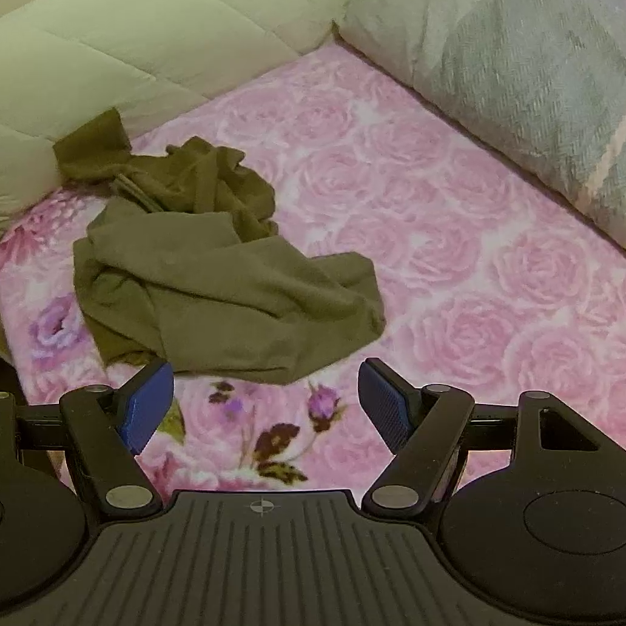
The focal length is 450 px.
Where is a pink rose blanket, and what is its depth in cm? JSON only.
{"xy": [503, 296], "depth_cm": 47.9}
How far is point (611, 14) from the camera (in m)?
0.523
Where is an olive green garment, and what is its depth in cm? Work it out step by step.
Pixel: (170, 286)
Edge pixels: (75, 274), (384, 318)
Size in the image = √((384 - 75)² + (318 - 274)²) = 312 px
Actual size ≈ 34.9 cm
Depth = focal length × actual size / size in the image = 450 × 34.9 / 312 = 50.3 cm
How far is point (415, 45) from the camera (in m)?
0.657
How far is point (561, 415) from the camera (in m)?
0.073
